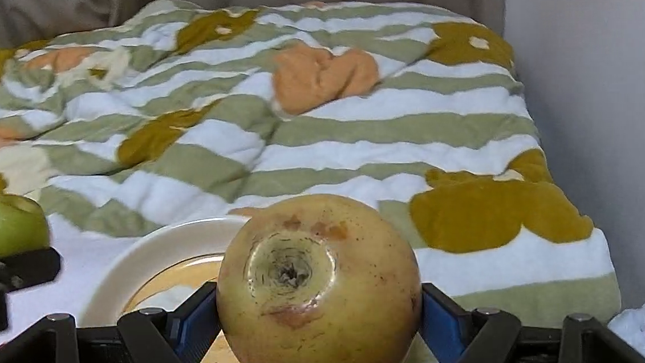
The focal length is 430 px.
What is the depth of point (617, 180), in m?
0.636
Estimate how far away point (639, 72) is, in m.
0.531
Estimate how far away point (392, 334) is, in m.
0.107
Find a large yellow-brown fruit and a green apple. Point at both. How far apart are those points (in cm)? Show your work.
Large yellow-brown fruit: pixel (317, 279), depth: about 10.7 cm
Green apple: pixel (7, 225), depth: about 17.1 cm
Difference in the image plane: about 15.4 cm
Depth difference = 17.1 - 10.7 = 6.4 cm
Straight-line distance = sqrt(difference in the image plane^2 + depth difference^2) = sqrt(15.4^2 + 6.4^2) = 16.7 cm
